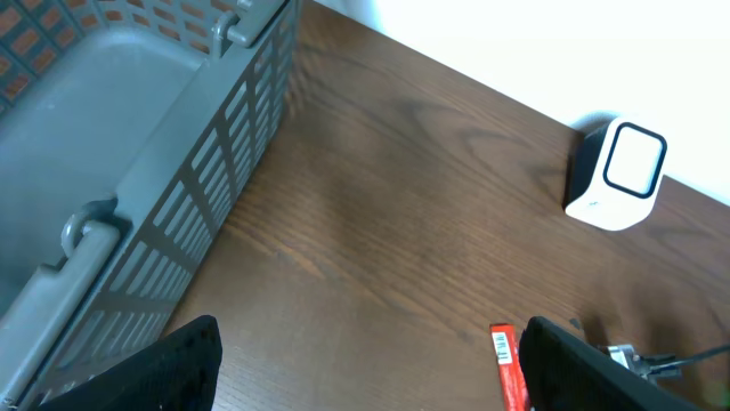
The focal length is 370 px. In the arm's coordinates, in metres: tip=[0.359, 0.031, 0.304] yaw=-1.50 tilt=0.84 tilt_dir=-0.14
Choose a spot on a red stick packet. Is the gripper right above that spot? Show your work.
Red stick packet: at (503, 330)
Going straight down, the gripper lands at: (296, 341)
Error right in the image ≈ 0.236 m
Error up in the image ≈ 0.012 m
Image right, in the arm's axes = (cos(yaw), sin(yaw)) = (cos(-1.50), sin(-1.50)) = (0.071, -0.997)
Image up, in the arm's axes = (-sin(yaw), cos(yaw)) = (0.997, 0.071)
Move = error right * image right + error up * image up = 0.236 * (0.071, -0.997) + 0.012 * (0.997, 0.071) = (0.029, -0.234) m
Target = tip + move = (0.359, 0.031) + (0.029, -0.234) = (0.388, -0.203) m
Length of the move = sqrt(0.029^2 + (-0.234)^2) = 0.236 m
Lined up (within 0.02 m)? 0.236 >= 0.02, so no
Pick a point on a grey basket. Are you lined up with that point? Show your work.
Grey basket: at (155, 104)
Going straight down, the gripper lands at: (296, 341)
Error right in the image ≈ -0.178 m
Error up in the image ≈ 0.250 m
Image right, in the arm's axes = (cos(yaw), sin(yaw)) = (cos(-1.50), sin(-1.50)) = (0.071, -0.997)
Image up, in the arm's axes = (-sin(yaw), cos(yaw)) = (0.997, 0.071)
Move = error right * image right + error up * image up = -0.178 * (0.071, -0.997) + 0.250 * (0.997, 0.071) = (0.237, 0.195) m
Target = tip + move = (0.359, 0.031) + (0.237, 0.195) = (0.596, 0.226) m
Length of the move = sqrt(0.237^2 + 0.195^2) = 0.307 m
Lined up (within 0.02 m)? 0.307 >= 0.02, so no
